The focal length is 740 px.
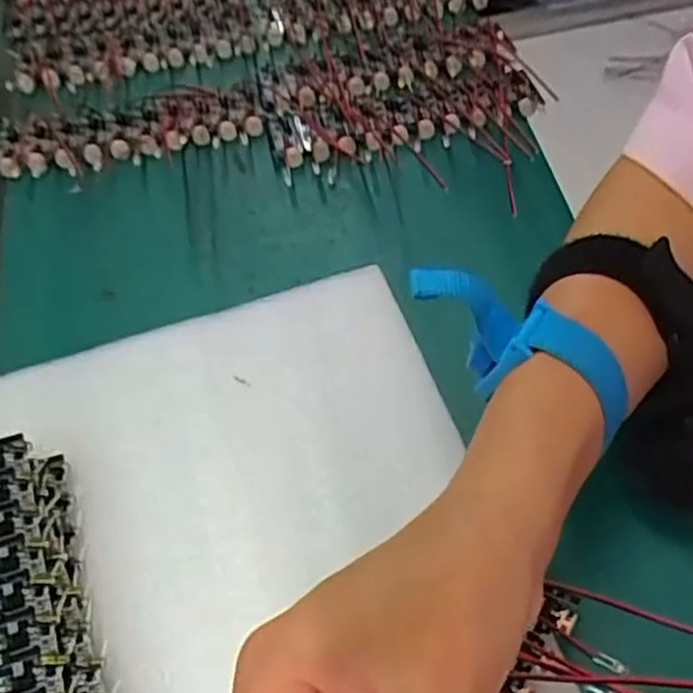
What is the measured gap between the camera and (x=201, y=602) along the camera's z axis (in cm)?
28.2

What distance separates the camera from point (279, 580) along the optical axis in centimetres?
28.3

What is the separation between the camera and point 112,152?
0.491 metres

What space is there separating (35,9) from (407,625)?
0.588 meters

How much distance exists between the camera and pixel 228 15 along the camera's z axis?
59.3 centimetres

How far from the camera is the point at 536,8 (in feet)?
3.440

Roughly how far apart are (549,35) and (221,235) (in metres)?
0.733

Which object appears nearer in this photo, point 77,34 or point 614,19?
point 77,34

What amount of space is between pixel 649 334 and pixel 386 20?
14.75 inches

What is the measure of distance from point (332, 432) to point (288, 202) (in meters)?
0.173

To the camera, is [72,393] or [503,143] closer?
[72,393]

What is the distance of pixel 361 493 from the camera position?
0.987 feet

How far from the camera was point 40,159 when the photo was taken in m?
0.487

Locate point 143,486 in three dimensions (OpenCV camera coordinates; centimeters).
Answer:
(-8.5, 6.2, 32.4)

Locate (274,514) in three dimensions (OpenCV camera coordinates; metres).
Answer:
(-0.029, 0.070, 0.303)

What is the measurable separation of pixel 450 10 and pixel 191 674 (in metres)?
0.461

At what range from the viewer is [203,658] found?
26.8cm

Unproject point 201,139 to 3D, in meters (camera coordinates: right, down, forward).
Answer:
(-0.084, -0.120, 0.493)

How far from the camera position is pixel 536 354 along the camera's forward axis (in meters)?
0.222

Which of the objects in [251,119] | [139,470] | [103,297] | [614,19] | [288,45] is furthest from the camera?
[614,19]

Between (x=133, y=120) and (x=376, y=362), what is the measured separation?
0.258 meters

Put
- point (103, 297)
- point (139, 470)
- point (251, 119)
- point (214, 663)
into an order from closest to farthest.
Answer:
point (214, 663), point (139, 470), point (103, 297), point (251, 119)

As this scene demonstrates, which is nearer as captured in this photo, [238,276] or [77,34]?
[238,276]
